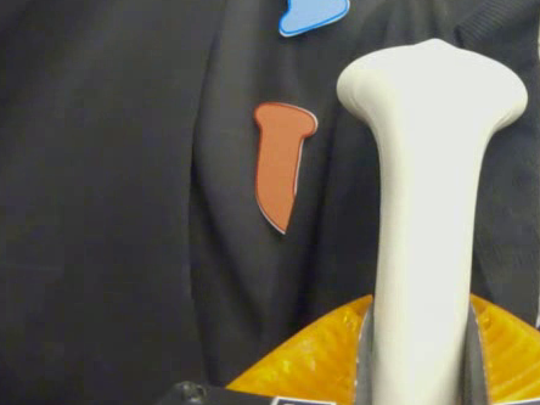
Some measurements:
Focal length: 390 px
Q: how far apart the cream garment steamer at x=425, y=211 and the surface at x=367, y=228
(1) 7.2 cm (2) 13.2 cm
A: 2
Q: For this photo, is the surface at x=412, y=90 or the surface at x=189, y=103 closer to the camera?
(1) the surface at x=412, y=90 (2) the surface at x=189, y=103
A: 1
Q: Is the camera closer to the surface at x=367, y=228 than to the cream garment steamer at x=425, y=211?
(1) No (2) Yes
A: 1
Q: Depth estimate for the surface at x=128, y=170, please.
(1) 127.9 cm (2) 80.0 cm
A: 2
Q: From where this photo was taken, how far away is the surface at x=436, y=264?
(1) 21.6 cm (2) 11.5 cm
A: 2
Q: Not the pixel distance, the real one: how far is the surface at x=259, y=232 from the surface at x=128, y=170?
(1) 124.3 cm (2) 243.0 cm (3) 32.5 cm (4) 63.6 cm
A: 3
